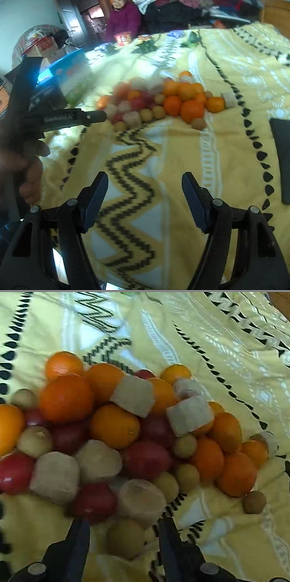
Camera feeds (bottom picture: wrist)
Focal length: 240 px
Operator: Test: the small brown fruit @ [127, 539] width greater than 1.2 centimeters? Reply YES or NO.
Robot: YES.
